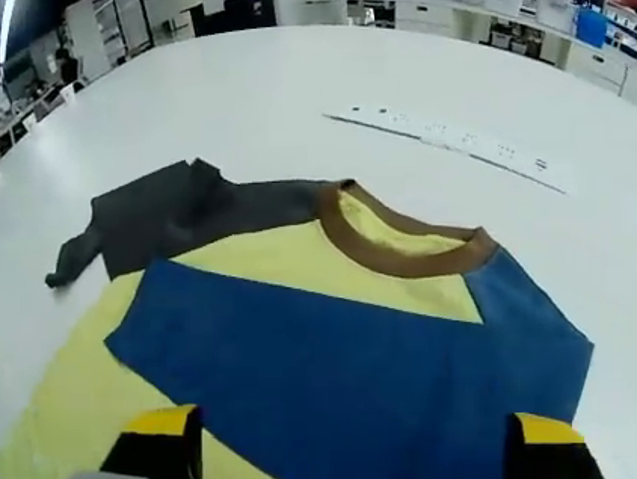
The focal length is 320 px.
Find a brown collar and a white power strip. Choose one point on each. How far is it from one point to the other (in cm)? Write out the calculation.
Brown collar: at (476, 250), depth ≈ 21.4 cm
White power strip: at (446, 136), depth ≈ 31.9 cm
Offset across the image ≈ 13.2 cm
Depth offset = 31.9 - 21.4 = 10.5 cm
Straight-line distance = √(offset across the image² + depth offset²) = √(13.2² + 10.5²) = 16.9 cm
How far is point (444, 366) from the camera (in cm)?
16.7
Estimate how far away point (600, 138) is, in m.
0.33
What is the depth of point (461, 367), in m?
0.17
